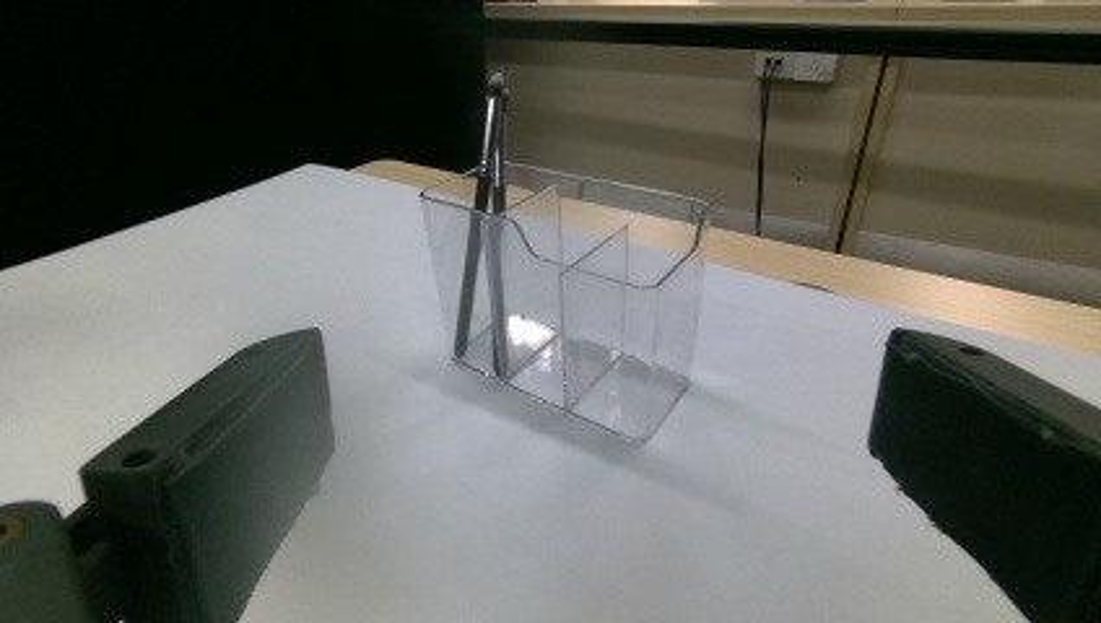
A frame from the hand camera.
width of the organizer? -> About 13.4 centimeters.
